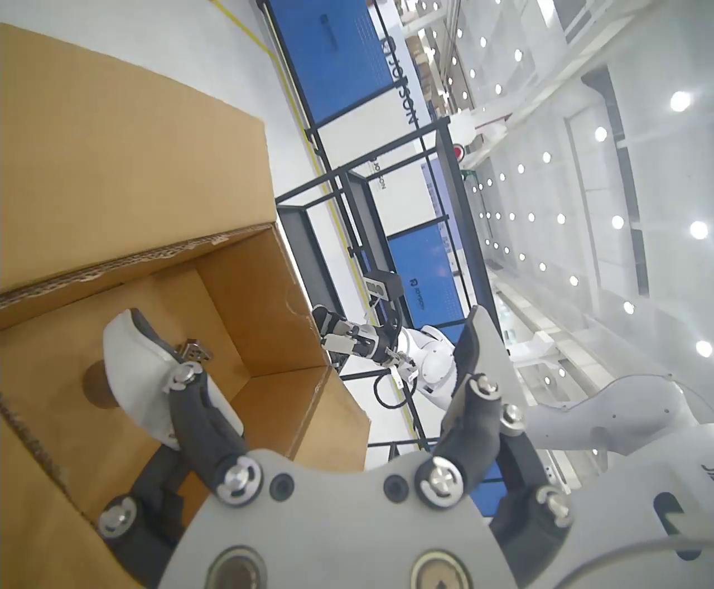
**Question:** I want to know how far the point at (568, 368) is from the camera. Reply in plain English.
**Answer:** It's 437 centimetres away.

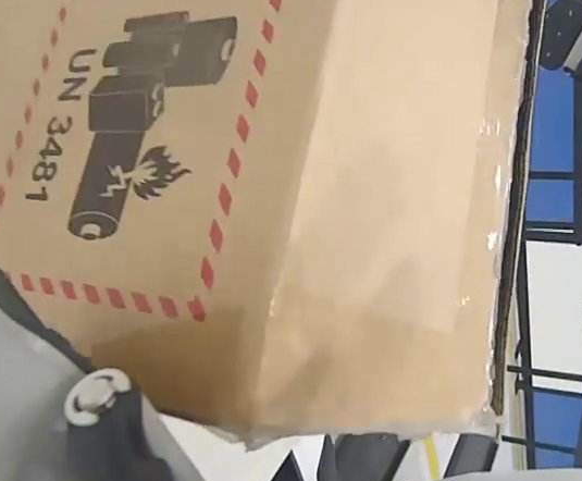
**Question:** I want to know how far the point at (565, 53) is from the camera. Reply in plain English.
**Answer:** It's 40 centimetres away.

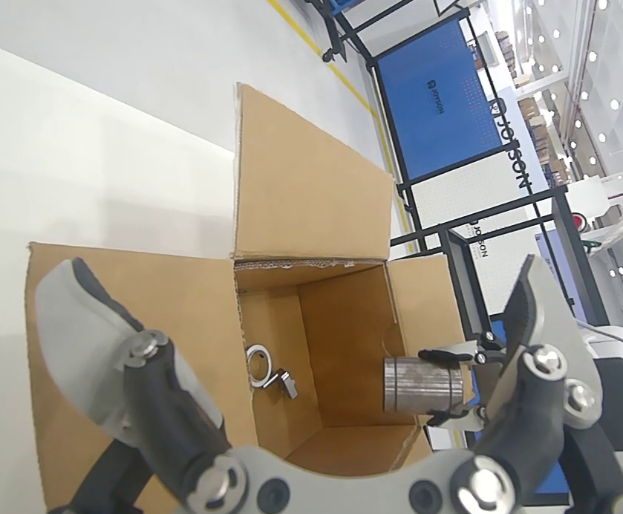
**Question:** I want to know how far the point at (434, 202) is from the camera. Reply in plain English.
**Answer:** It's 322 centimetres away.

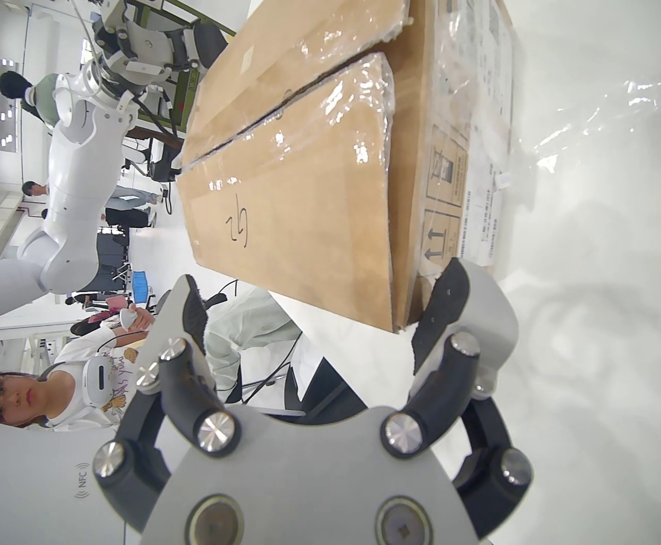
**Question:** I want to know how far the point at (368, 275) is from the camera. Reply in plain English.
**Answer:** It's 11 centimetres away.

